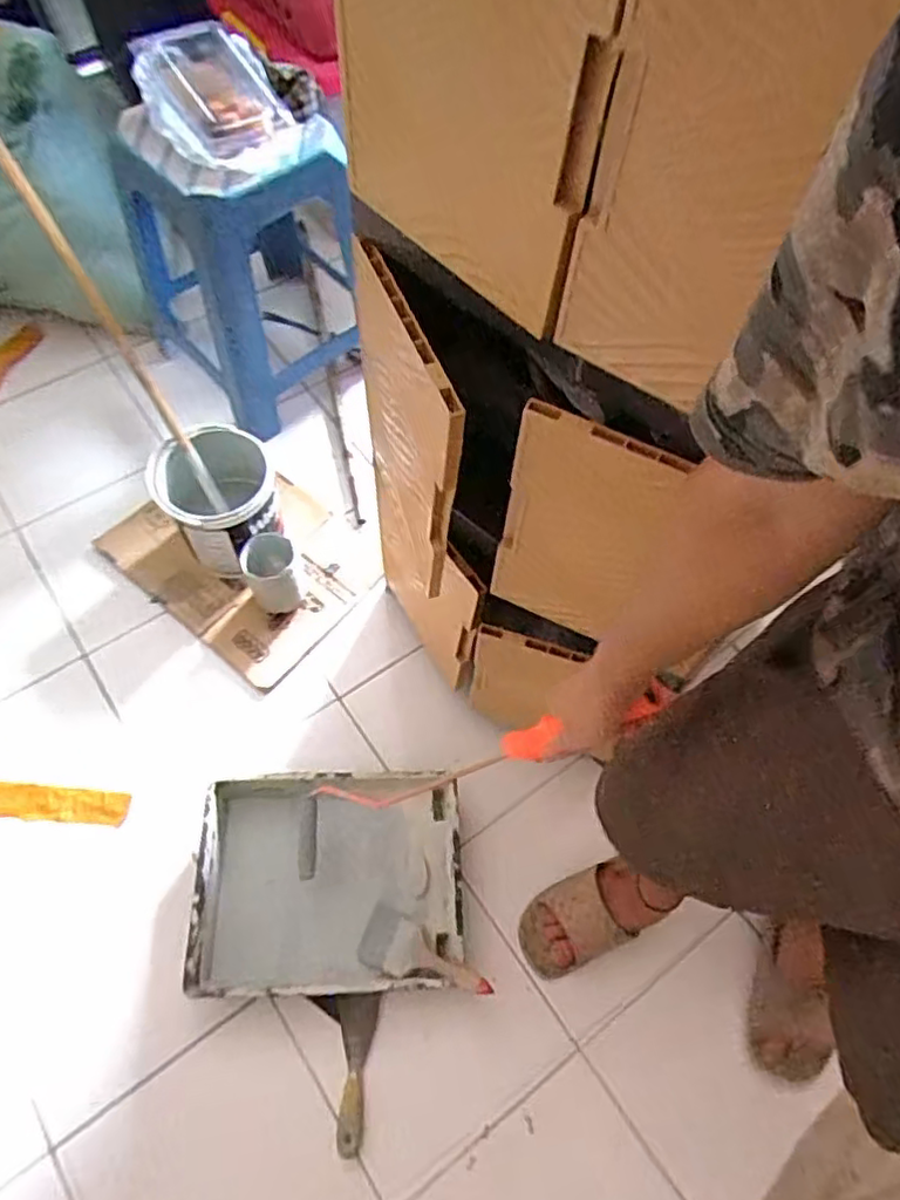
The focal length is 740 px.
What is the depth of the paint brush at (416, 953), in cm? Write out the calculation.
Edge pixels: (364, 929), (492, 993)
Real size parallel to the image plane ≈ 18.1 cm
Apparent size = √((492 − 364)² + (993 − 929)²) = 143 px
Depth = focal length × real size ÷ apparent size = 740 × 18.1 ÷ 143 = 93.7 cm
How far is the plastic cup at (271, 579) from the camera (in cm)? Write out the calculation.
Edge pixels: (272, 532), (272, 616)
Real size parallel to the image plane ≈ 13.4 cm
Apparent size = 616 − 532 = 84 px
Depth = focal length × real size ÷ apparent size = 740 × 13.4 ÷ 84 = 118.0 cm
